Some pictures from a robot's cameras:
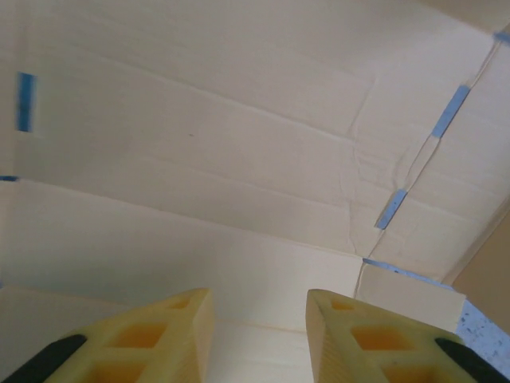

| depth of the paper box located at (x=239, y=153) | 117 millimetres. |
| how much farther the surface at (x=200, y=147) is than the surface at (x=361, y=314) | 43 millimetres. |
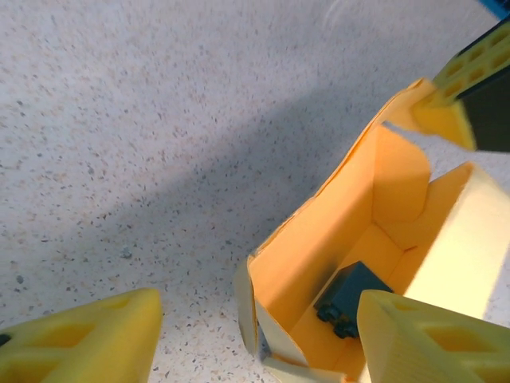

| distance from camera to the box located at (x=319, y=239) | 198 millimetres. |
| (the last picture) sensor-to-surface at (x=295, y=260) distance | 181 millimetres. |
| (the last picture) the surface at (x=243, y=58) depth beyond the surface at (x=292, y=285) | 134 millimetres. |
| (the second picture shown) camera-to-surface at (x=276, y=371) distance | 185 millimetres. |
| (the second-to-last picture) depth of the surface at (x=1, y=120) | 103 millimetres. |
